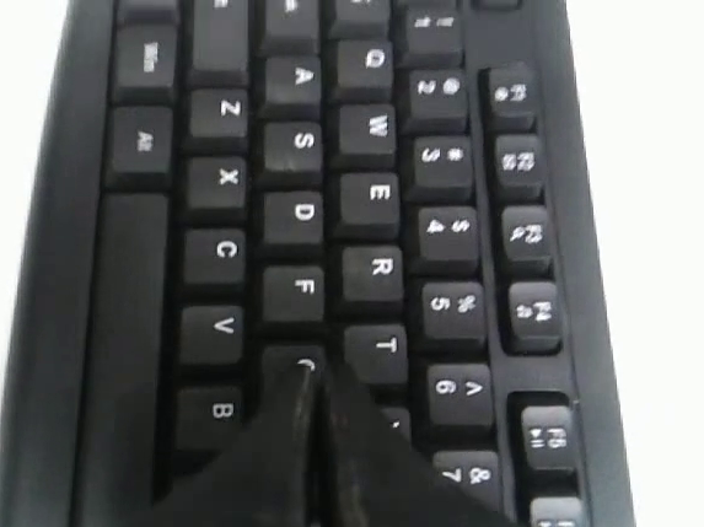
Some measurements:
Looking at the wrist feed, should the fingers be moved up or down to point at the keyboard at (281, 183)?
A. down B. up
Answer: B
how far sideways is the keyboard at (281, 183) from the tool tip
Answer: 8 millimeters to the left.
